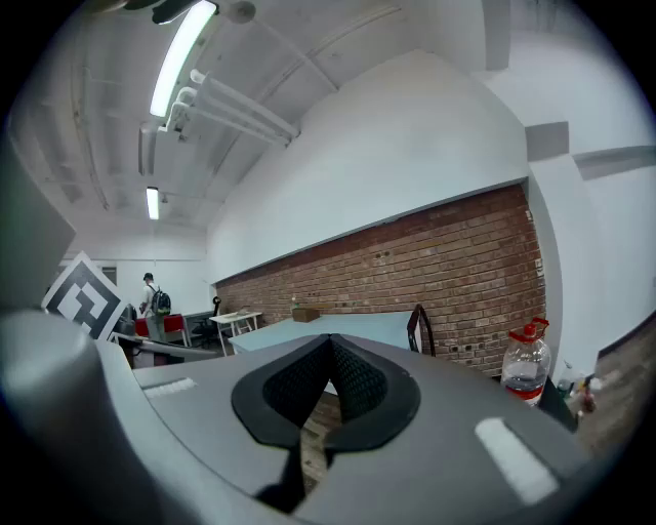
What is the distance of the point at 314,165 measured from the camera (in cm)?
133.7

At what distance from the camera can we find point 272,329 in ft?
3.83

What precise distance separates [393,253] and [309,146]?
135.2cm

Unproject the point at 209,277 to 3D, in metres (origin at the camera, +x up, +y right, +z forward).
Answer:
(-0.477, -3.326, 3.671)

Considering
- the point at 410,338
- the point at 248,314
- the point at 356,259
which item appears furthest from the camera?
the point at 248,314

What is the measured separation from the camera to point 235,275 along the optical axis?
101.99 inches

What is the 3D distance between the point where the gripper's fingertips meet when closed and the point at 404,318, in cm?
94.0

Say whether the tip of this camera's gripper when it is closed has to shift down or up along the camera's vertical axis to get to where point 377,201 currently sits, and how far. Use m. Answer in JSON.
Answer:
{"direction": "up", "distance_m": 0.454}

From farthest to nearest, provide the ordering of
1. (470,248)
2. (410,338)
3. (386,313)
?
(386,313)
(470,248)
(410,338)

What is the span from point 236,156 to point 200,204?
184.6cm

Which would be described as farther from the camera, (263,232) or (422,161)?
(263,232)

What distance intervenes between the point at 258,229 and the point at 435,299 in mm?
2030

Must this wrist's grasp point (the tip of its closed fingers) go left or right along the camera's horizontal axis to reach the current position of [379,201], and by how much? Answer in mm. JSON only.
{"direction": "right", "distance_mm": 348}

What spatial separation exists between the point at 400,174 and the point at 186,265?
5.20 metres

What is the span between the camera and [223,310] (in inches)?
130.92

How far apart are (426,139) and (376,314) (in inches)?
49.94

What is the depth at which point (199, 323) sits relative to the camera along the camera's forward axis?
2.63m

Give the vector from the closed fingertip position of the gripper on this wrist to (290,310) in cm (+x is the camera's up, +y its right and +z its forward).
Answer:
(-53.1, -44.6, 162.8)

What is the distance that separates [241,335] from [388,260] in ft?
4.21

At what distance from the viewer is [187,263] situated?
136.64 inches

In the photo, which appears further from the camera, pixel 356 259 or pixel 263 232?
pixel 263 232

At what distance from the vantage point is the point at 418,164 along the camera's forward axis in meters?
0.81

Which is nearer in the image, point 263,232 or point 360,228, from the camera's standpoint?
point 360,228

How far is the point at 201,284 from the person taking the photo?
362.2 cm

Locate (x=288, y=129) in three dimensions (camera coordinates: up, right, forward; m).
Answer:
(1.465, -0.458, 1.407)

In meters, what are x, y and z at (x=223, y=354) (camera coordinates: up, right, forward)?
(-1.685, -1.886, 2.208)

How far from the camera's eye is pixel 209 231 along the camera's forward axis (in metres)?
3.73
